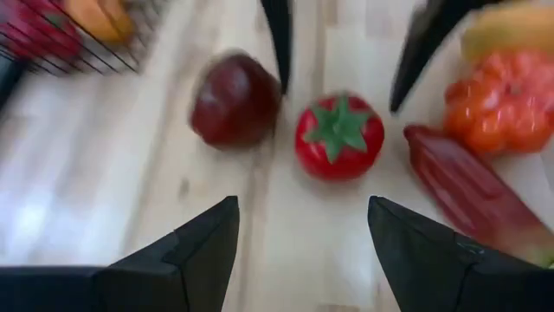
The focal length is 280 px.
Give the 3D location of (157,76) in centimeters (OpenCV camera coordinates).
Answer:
(-14.9, -10.0, 33.9)

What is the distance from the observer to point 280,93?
248 millimetres

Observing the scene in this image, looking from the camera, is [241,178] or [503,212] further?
[241,178]

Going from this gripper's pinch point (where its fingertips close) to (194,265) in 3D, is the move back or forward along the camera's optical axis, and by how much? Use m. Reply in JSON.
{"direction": "back", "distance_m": 0.045}

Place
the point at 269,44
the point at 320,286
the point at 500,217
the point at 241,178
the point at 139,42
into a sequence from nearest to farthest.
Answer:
1. the point at 500,217
2. the point at 320,286
3. the point at 241,178
4. the point at 269,44
5. the point at 139,42

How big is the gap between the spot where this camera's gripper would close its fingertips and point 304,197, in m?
0.137

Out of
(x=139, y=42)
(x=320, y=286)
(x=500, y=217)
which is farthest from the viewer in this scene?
(x=139, y=42)

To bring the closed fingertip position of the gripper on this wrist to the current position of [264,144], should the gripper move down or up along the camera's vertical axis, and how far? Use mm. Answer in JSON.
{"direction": "up", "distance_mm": 33}

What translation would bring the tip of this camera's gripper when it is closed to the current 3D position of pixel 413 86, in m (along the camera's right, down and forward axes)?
(0.074, -0.064, 0.066)

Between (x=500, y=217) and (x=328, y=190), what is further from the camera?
(x=328, y=190)

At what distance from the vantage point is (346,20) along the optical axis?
1.058ft

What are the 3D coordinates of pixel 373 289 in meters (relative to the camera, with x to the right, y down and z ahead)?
(0.070, 0.097, 0.207)

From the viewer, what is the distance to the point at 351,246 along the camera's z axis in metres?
0.222

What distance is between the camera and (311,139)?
0.198 m

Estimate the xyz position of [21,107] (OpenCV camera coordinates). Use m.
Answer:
(-0.336, -0.067, 0.361)

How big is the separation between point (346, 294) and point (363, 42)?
0.820 feet

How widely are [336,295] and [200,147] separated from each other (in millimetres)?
184

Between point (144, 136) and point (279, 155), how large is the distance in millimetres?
154

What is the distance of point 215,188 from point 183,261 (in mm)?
208

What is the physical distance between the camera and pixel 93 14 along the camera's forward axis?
13.07 inches

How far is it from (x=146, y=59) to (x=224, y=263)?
348 mm

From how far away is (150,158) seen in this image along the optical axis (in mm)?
292

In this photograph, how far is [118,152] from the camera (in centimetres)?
30.2

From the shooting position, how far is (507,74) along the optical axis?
192mm

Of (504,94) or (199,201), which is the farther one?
(199,201)

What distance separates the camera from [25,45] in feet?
1.081

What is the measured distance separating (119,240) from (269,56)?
24.5cm
